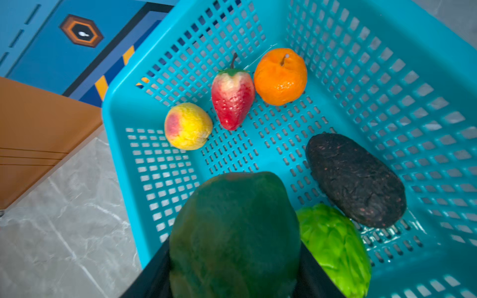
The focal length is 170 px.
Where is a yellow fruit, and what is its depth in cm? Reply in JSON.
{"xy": [187, 124], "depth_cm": 21.6}
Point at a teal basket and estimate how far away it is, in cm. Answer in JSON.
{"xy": [391, 90], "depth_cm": 12.7}
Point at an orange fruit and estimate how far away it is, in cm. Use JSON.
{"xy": [280, 77], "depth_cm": 18.4}
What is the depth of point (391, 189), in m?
0.132
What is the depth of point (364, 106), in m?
0.157
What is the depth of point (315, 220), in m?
0.147
